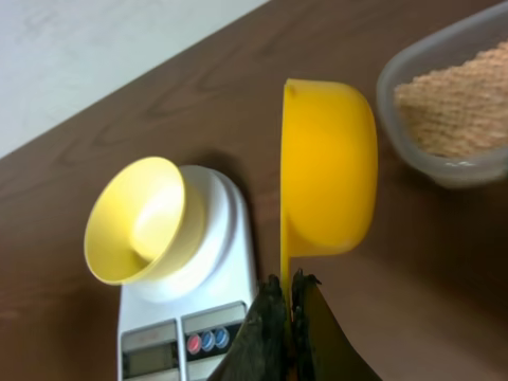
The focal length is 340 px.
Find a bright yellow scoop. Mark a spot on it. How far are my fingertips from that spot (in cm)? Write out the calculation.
Where the fingertips would meet: at (278, 314), depth ~ 9.5 cm
Bright yellow scoop: at (328, 151), depth ~ 9.7 cm
Forward = object depth - fingertip depth = 9.7 - 9.5 = 0.2 cm
Right of the fingertips ~ 1.4 cm
Down from the fingertips ~ -4.5 cm
Distance = sqrt(forward**2 + right**2 + down**2) = sqrt(0.2**2 + 1.4**2 + (-4.5)**2) = 4.7 cm
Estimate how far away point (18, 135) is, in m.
0.644
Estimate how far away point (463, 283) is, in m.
0.246
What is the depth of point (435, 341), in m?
0.238
